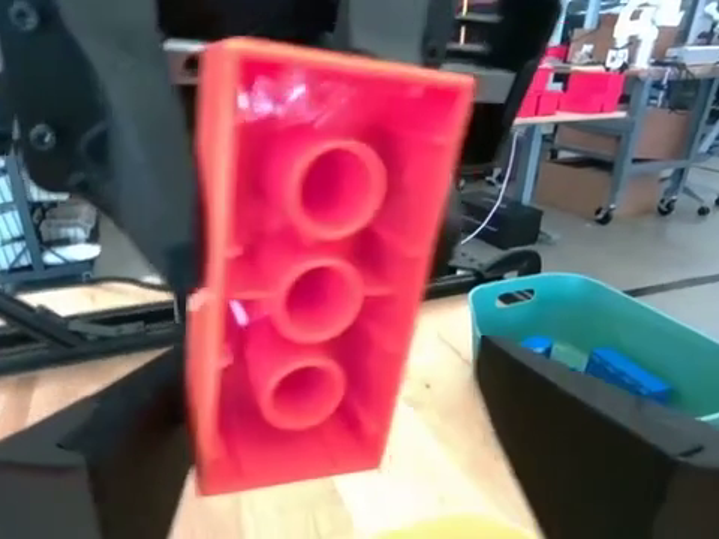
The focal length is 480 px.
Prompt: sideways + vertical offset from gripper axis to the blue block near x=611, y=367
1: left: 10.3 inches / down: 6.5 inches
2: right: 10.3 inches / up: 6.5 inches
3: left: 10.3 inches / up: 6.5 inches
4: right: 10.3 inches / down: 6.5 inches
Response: 4

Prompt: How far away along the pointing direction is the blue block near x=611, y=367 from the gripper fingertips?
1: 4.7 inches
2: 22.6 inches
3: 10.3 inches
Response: 3

